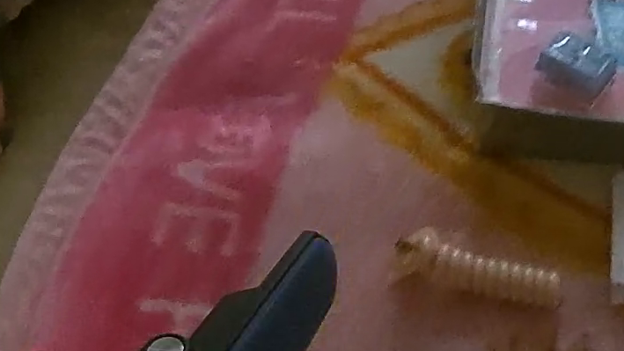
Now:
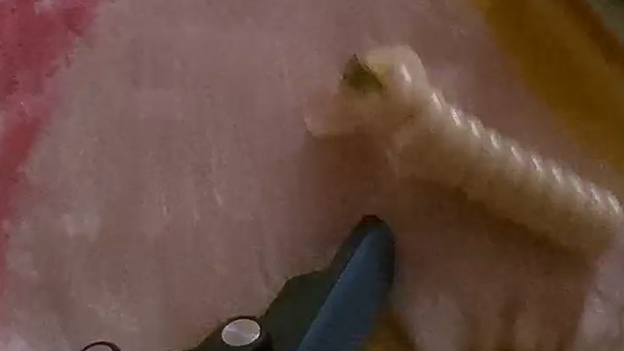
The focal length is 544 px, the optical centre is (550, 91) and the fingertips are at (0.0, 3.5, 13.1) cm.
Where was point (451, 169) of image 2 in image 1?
[461, 279]
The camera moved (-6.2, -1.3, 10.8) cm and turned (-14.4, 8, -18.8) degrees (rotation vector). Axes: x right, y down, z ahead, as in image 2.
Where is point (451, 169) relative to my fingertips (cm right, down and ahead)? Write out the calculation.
Same point in image 1: (461, 279)
Lens distortion: too large to triangulate
Estimated depth ≈ 11.6 cm
Right of the camera = (x - centre x) · depth / focal length = (451 - 550) · 11.6 / 544 = -2.1 cm
Down from the camera = (y - centre y) · depth / focal length = (169 - 91) · 11.6 / 544 = 1.7 cm
From the fingertips = (right, down, depth) - fingertips = (-2.1, 1.7, 11.6) - (0.0, 3.5, 13.1) = (-2.1, -1.8, -1.5) cm
Would the fingertips close on that exact spot? no
